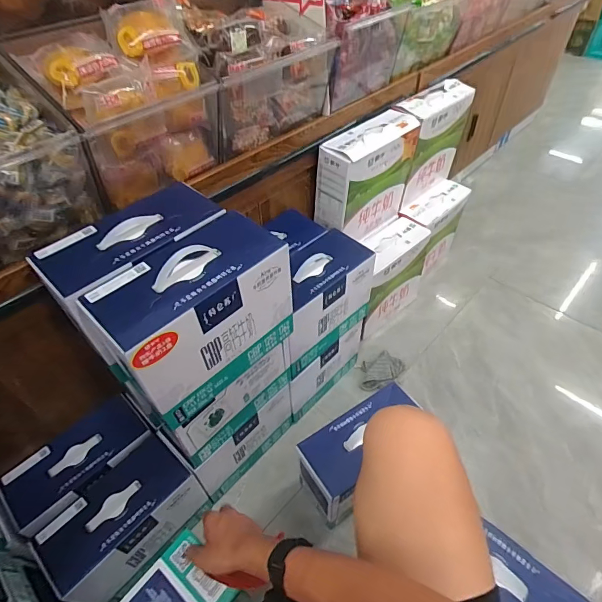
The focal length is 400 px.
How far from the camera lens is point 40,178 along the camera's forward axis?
0.553m

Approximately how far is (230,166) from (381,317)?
2.142 ft

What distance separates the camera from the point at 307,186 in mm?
977

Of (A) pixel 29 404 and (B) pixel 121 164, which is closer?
(B) pixel 121 164

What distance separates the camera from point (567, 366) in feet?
3.670

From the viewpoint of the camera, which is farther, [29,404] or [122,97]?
[29,404]

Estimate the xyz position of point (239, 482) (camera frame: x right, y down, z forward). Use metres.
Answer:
(-0.148, 0.436, 0.964)

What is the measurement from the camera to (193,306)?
0.522 m

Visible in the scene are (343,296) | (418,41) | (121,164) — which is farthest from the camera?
(418,41)

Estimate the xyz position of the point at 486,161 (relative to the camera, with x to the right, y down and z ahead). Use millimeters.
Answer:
(836, -626, 1802)

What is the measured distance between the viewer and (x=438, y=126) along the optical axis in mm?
1050

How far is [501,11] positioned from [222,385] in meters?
1.326

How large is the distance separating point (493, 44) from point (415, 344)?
99.8 centimetres

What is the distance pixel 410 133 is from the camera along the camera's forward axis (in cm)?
97.6

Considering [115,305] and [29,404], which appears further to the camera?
[29,404]

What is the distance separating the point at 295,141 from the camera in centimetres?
87.7

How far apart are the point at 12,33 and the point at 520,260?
1511mm

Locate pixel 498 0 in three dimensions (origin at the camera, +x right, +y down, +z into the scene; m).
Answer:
(0.559, -0.848, 1.134)

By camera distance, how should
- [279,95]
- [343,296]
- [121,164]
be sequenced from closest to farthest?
[121,164] < [279,95] < [343,296]

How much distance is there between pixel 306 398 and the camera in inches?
40.33

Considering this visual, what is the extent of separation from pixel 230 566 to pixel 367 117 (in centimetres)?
96.1

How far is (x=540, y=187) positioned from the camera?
5.897 feet

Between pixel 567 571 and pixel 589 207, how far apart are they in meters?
1.466
